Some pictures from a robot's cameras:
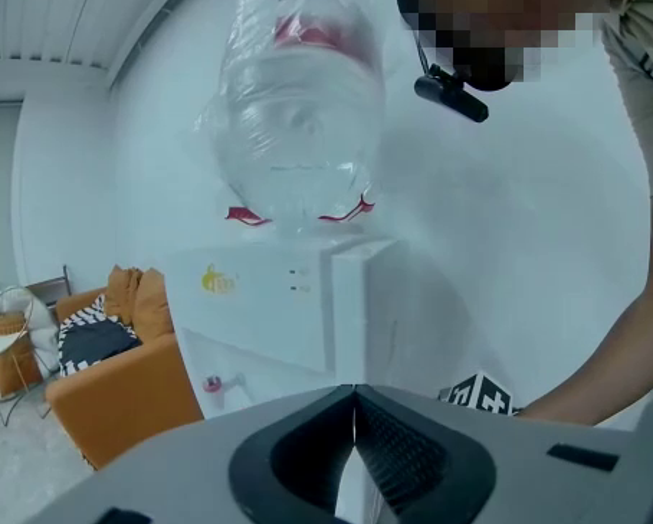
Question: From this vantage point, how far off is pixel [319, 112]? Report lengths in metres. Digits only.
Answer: 0.217

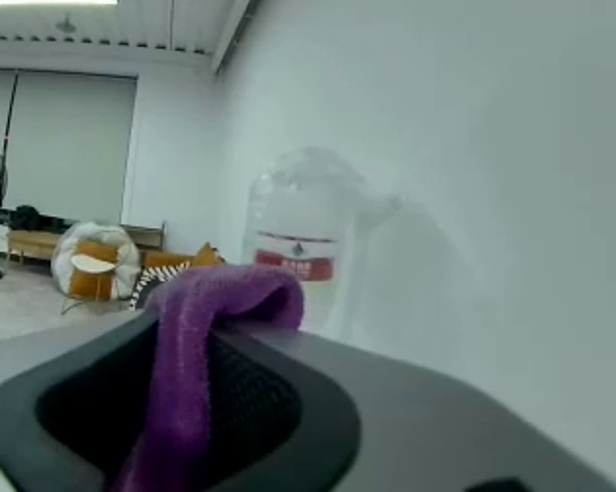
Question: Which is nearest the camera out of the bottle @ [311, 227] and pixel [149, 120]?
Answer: bottle @ [311, 227]

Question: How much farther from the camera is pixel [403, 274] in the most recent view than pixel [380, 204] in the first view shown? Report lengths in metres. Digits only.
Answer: 0.277

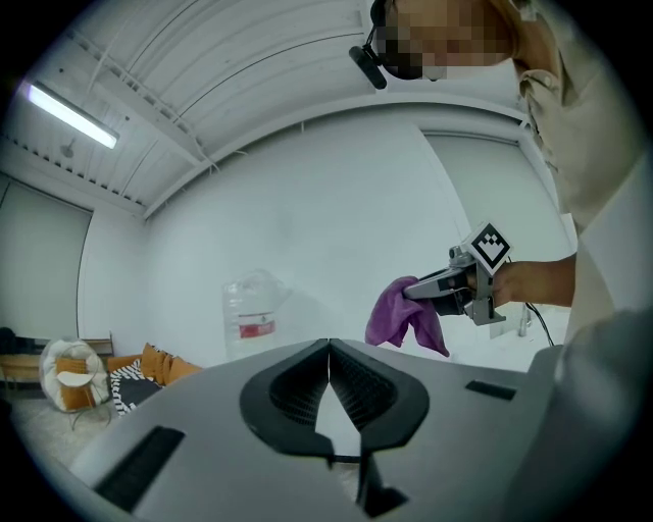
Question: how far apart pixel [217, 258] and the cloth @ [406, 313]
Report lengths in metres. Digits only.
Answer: 1.367

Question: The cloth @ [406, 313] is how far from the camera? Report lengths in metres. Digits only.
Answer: 0.224

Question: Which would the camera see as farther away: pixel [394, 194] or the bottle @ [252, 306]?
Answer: pixel [394, 194]

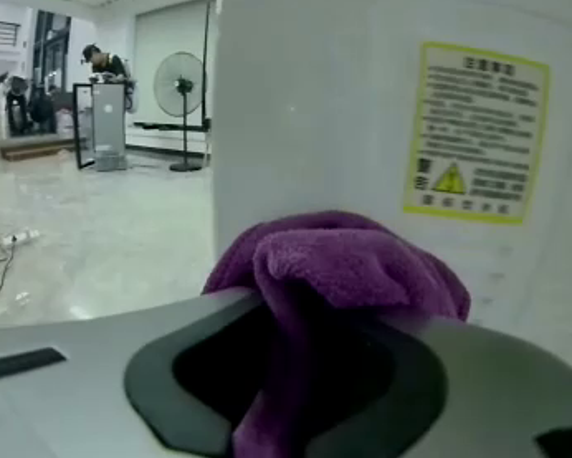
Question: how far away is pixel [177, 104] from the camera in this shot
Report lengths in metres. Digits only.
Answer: 2.716

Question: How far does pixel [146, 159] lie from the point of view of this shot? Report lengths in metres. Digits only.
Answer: 3.464

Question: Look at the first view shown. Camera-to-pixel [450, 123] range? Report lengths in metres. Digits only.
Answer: 0.379

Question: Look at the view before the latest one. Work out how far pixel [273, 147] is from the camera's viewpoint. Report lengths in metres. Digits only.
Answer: 1.214

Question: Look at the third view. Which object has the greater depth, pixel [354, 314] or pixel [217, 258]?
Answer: pixel [217, 258]

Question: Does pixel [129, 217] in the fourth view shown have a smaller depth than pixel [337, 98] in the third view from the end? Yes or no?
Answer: no

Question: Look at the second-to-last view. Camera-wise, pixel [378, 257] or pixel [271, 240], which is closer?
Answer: pixel [378, 257]

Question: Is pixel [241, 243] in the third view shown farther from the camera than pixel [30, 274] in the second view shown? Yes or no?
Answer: no

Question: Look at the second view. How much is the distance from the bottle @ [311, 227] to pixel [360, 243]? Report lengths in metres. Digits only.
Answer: 0.227

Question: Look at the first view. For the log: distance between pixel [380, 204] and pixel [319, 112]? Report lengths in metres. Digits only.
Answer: 0.286

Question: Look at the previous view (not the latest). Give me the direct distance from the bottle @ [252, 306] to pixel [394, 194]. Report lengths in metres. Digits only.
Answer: 0.991

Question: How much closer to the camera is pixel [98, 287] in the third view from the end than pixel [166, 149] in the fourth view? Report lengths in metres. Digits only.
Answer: 1.554

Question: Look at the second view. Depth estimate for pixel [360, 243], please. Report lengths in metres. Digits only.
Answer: 0.887

